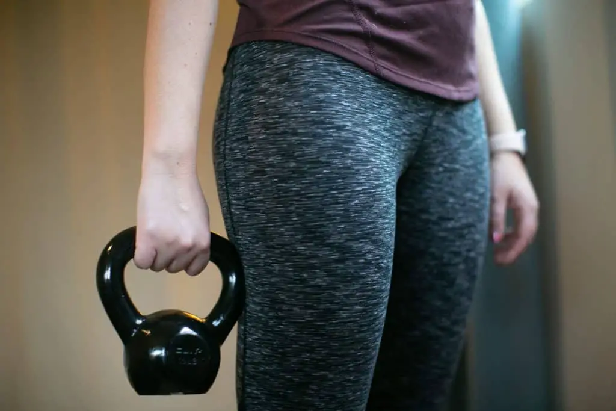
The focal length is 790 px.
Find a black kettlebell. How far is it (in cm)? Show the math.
Position in the image: (170, 330)
Opposite edges: (118, 234), (208, 389)
Span in pixels = √((208 − 118)² + (389 − 234)²) = 179 px
Real span ≈ 18.7 cm
Depth = focal length × real span ÷ span in pixels = 790 × 18.7 ÷ 179 = 82.5 cm
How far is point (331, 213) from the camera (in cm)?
83.4
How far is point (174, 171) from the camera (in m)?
0.834
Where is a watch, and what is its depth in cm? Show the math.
Position in the image: (509, 142)
Opposite edges: (489, 144), (525, 141)
Span in pixels = √((525 − 489)² + (144 − 141)²) = 36 px
Real span ≈ 5.2 cm
Depth = focal length × real span ÷ span in pixels = 790 × 5.2 ÷ 36 = 114.1 cm
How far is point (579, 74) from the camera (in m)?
1.424
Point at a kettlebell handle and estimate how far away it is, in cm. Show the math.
Position in the image: (134, 317)
Opposite edges: (96, 281), (244, 290)
Span in pixels = √((244 − 96)² + (290 − 281)²) = 148 px
Real span ≈ 15.6 cm
Depth = focal length × real span ÷ span in pixels = 790 × 15.6 ÷ 148 = 83.3 cm
